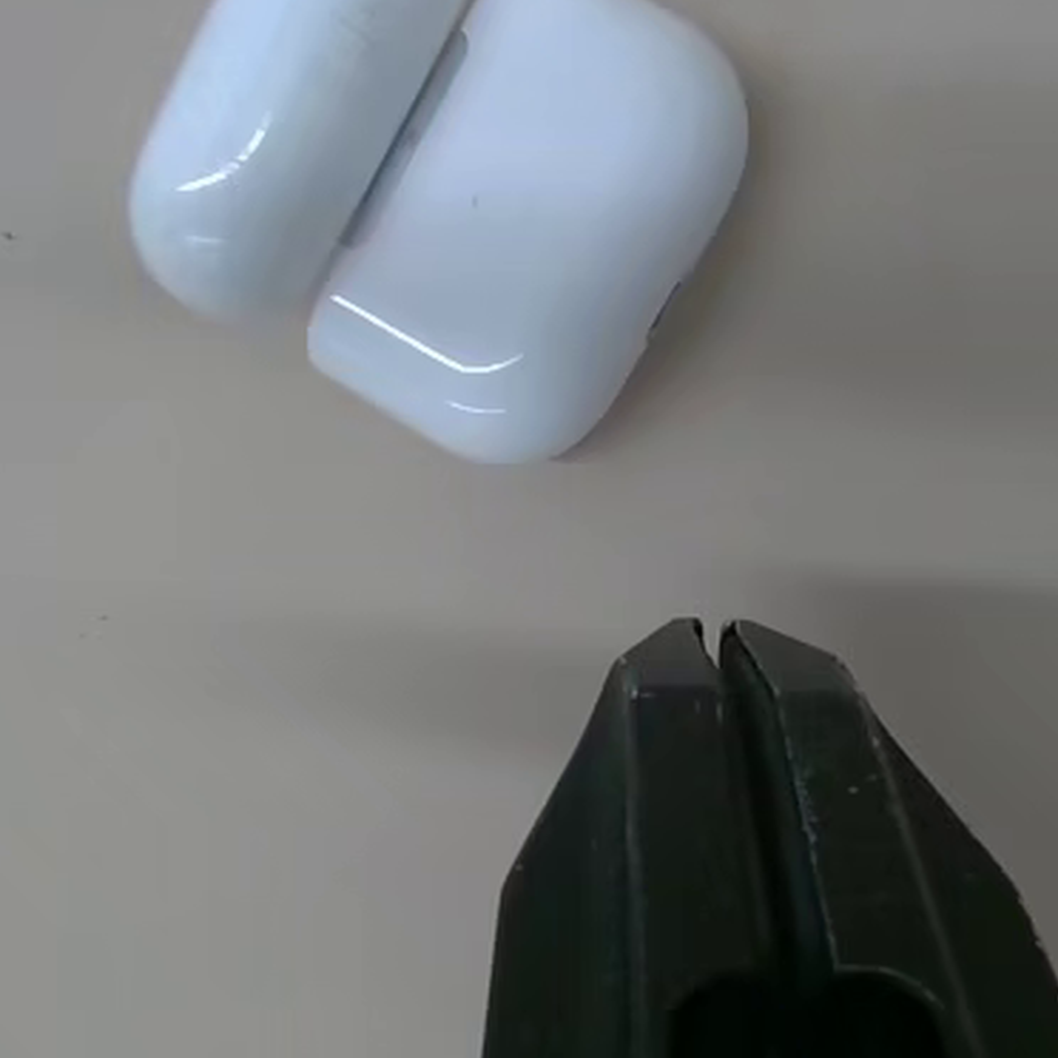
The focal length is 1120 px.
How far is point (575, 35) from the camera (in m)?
0.107
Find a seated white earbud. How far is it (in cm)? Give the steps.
Position in the image: (484, 200)
Edges: (200, 30), (670, 291)
Span in the image = √((670 − 200)² + (291 − 30)²) = 538 px
Actual span ≈ 5.1 cm
Distance from the camera = focal length × actual span ÷ span in the image = 1120 × 5.1 ÷ 538 = 10.6 cm
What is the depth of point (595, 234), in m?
0.109
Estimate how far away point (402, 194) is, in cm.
11.1
